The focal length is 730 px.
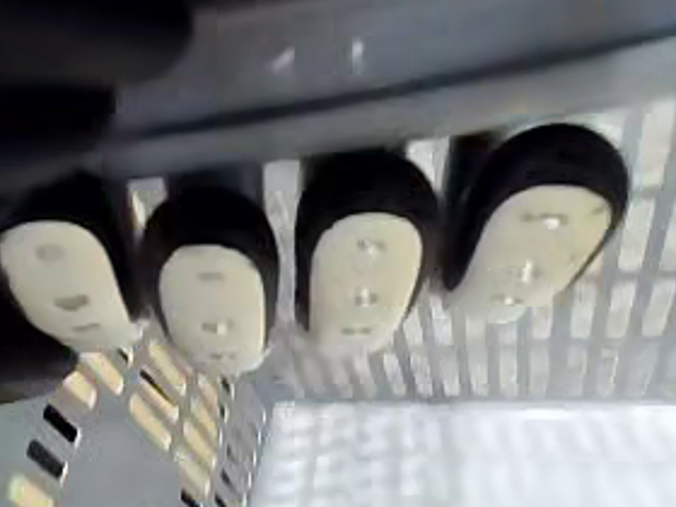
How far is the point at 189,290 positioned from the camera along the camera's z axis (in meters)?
0.09

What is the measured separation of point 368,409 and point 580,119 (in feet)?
1.01

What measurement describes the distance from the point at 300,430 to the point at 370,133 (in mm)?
314

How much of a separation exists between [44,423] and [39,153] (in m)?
0.17

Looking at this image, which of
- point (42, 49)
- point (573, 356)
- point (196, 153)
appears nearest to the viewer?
point (42, 49)

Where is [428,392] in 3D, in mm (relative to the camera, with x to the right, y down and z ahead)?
(44, 68, 364)

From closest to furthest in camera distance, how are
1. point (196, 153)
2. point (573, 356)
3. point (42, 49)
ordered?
point (42, 49)
point (196, 153)
point (573, 356)

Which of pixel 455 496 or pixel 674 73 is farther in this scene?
pixel 455 496

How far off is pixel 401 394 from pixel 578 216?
0.957 feet

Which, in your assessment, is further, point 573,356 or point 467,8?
point 573,356

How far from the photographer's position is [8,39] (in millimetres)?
51

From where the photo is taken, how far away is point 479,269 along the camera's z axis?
0.10 m

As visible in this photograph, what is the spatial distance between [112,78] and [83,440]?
0.615ft

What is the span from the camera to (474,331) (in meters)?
0.33

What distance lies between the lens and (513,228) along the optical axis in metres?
0.09

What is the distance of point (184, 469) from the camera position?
287mm

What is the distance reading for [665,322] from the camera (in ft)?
1.02

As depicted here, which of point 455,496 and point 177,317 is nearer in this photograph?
point 177,317

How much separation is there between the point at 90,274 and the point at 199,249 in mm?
14

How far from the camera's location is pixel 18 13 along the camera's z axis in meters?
0.05

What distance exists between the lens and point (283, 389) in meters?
0.38

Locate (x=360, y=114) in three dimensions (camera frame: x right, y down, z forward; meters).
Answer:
(0.002, -0.012, 0.070)

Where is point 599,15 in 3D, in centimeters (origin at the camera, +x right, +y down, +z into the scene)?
(1.9, -1.8, 6.5)
